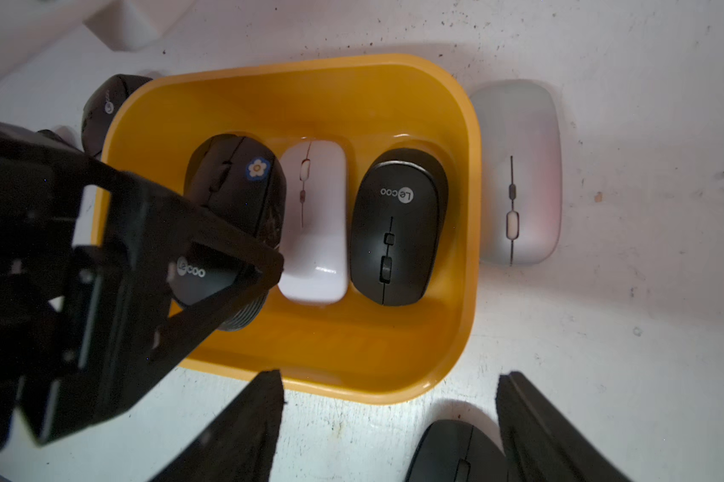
Question: If a detector's box for the silver-white mouse located at (515, 110) landed squarely on the black mouse located at (399, 211), is the box displaced to the right or left of where it belongs?
Answer: Left.

Question: Would a small pan to the left move the silver-white mouse located at (515, 110) closer to the edge of the picture?
Answer: Yes.

